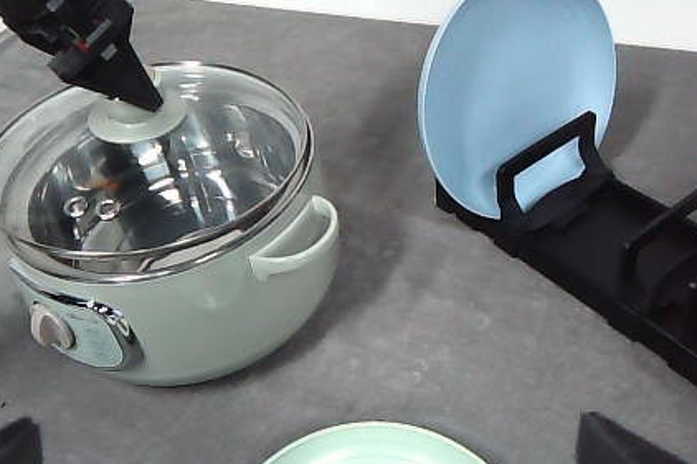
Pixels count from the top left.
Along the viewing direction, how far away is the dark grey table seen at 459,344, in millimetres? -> 569 mm
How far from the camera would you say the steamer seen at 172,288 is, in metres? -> 0.484 m
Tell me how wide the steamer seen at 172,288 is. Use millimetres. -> 216 mm
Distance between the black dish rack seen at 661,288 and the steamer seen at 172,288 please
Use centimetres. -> 34.8 cm
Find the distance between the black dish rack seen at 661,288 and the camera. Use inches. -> 21.4 in
